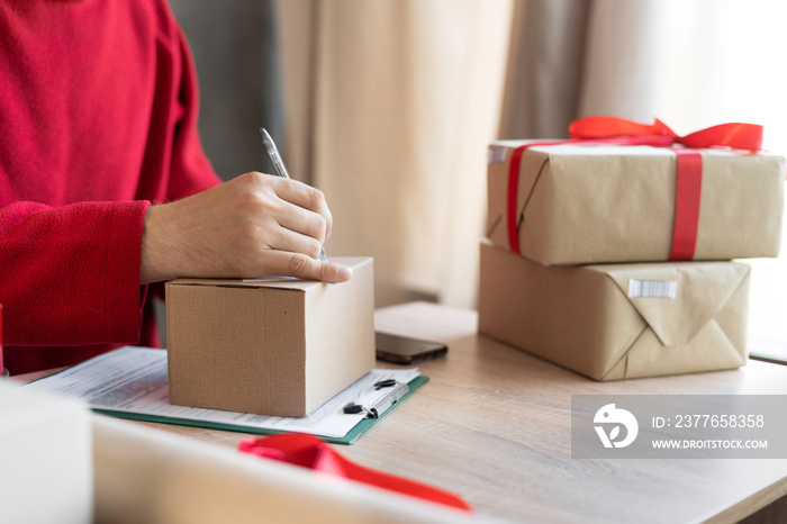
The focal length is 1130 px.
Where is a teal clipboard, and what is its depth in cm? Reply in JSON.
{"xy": [254, 430], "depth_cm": 69.8}
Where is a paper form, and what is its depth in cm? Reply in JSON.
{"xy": [150, 394], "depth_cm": 75.6}
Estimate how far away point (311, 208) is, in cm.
78.5
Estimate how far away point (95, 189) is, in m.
0.99
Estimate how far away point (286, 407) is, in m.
0.71
